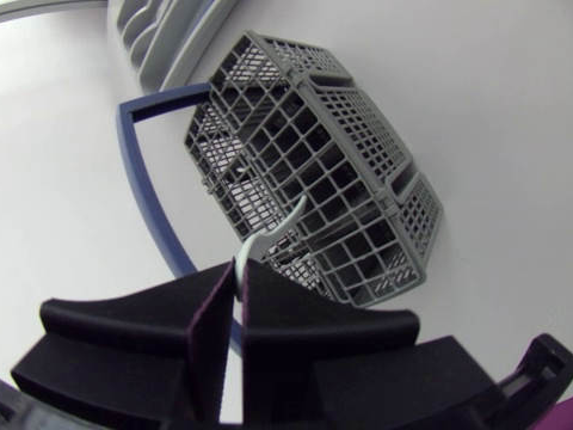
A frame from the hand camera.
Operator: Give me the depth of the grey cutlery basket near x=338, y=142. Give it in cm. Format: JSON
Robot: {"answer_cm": 16.0}
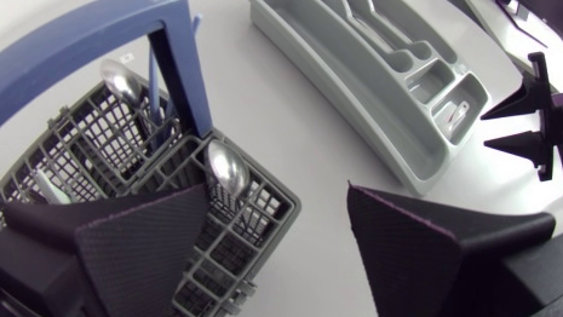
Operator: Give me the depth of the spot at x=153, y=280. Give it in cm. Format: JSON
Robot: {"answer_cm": 6.8}
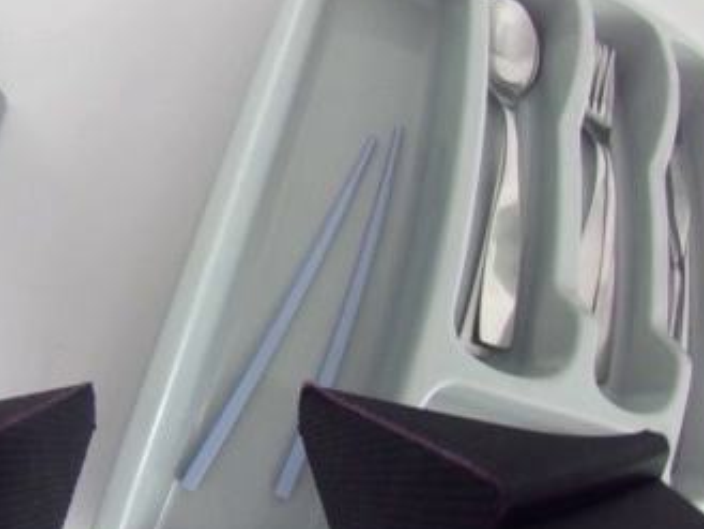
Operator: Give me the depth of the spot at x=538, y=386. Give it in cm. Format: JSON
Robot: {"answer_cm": 16.7}
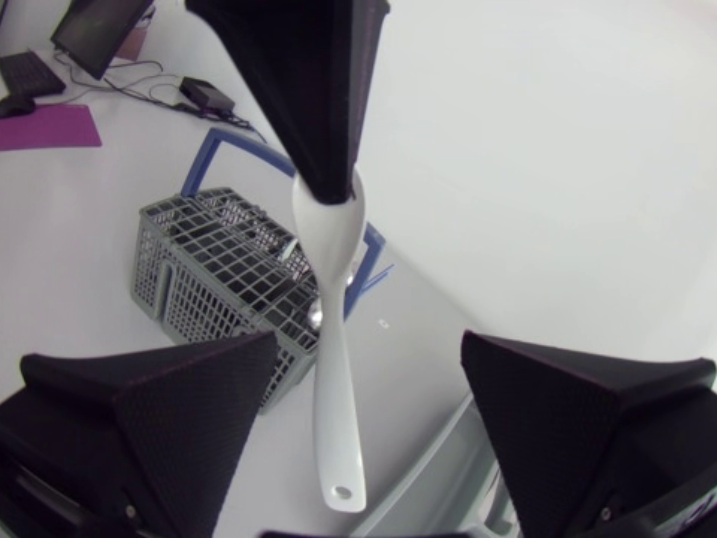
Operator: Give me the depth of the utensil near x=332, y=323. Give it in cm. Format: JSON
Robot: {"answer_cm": 11.2}
